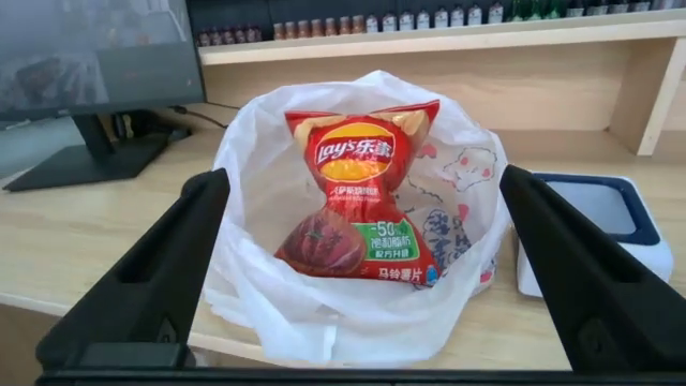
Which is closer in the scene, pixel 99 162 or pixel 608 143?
pixel 608 143

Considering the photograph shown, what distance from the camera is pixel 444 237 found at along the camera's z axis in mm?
370

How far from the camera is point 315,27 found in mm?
1778

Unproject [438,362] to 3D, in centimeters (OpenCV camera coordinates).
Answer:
(7.2, 12.4, 25.8)

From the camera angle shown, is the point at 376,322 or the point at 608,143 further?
the point at 608,143

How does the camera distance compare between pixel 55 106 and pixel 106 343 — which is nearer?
pixel 106 343

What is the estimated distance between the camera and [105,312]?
0.221 feet

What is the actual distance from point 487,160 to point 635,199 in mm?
127

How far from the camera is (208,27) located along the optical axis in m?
1.93

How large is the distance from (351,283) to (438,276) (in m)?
0.08

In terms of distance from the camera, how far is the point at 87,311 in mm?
67

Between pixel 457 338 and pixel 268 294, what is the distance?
0.15 m

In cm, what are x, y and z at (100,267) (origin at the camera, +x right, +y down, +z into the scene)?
(-28.2, 8.6, 40.8)

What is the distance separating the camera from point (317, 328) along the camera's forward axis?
0.814ft

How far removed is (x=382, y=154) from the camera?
0.31 m

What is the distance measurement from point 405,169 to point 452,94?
0.33 m

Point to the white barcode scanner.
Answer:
(641, 254)

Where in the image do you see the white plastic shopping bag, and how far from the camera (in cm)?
(321, 311), 25.7 cm

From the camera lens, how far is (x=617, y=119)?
0.53 metres
